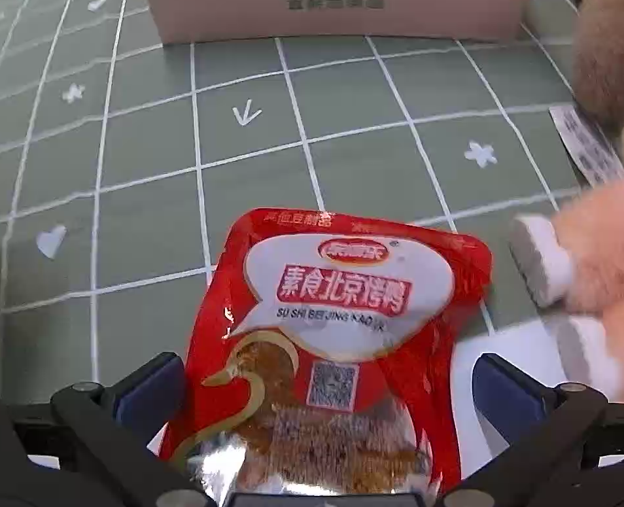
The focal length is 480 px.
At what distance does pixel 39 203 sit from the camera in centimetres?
20.3

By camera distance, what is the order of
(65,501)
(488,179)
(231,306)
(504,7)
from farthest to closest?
(504,7) → (488,179) → (231,306) → (65,501)

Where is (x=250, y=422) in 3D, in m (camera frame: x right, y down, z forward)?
(-0.016, 0.043, 0.118)

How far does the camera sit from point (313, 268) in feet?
0.457

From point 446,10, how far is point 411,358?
0.601 feet

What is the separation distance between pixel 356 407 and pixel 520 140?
0.145 m

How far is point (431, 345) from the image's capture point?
130mm

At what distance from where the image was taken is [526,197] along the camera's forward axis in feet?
0.607

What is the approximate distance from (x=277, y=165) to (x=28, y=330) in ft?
0.408

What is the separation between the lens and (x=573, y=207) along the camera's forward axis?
0.525ft

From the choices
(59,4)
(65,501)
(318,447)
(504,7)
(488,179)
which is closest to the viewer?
(65,501)

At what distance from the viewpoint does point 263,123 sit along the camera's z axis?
21.4 centimetres

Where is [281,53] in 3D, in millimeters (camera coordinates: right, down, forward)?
(-16, -103, 237)

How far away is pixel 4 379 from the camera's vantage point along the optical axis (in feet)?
0.532

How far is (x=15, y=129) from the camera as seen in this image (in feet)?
0.757

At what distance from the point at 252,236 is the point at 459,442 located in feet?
0.294

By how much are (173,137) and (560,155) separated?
17.6cm

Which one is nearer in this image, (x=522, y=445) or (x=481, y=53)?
(x=522, y=445)

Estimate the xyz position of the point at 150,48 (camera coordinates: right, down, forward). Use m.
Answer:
(-0.093, -0.116, 0.251)

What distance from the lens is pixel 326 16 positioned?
0.230 meters

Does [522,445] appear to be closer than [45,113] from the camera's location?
Yes

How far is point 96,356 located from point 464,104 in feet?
0.623

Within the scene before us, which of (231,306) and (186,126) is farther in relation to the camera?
(186,126)
